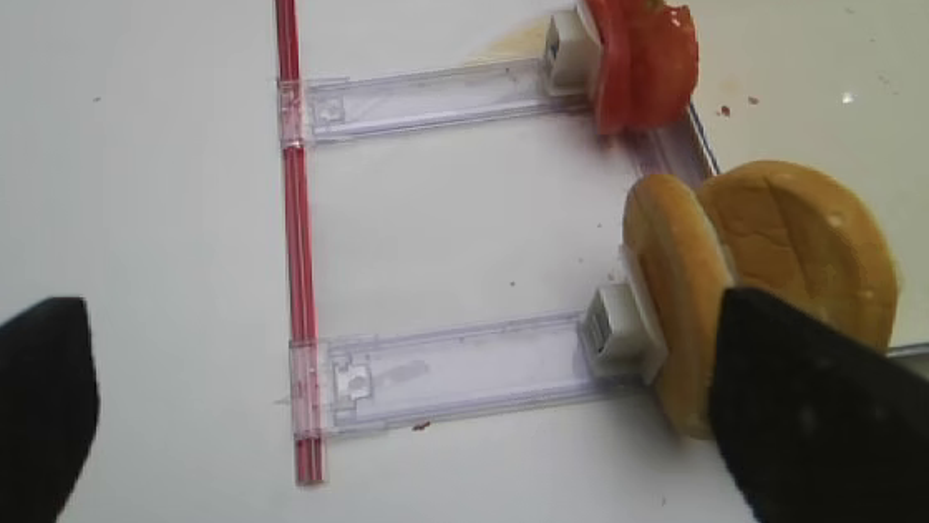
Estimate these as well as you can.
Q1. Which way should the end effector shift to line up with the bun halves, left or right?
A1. Right, judging by the image.

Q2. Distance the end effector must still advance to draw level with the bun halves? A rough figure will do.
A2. About 143 mm.

